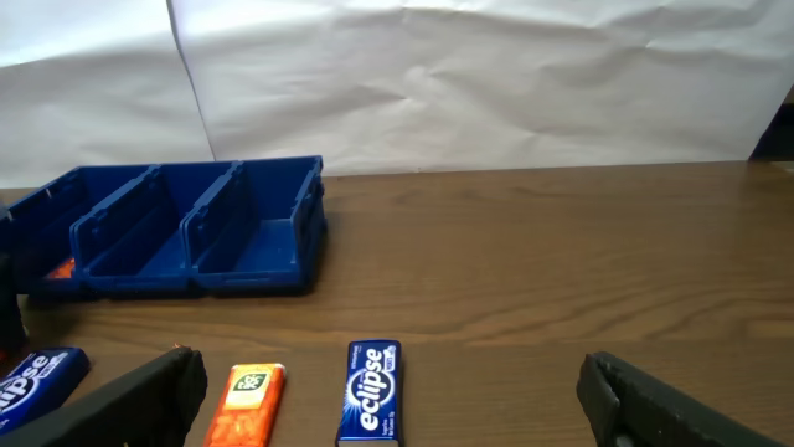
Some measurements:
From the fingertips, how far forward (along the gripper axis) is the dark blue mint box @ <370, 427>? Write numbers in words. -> three inches
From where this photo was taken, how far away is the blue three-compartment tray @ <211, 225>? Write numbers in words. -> fifteen inches
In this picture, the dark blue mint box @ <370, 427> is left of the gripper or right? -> left
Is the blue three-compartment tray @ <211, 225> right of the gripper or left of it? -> left
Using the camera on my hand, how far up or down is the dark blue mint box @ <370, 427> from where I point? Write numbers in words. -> down: six inches
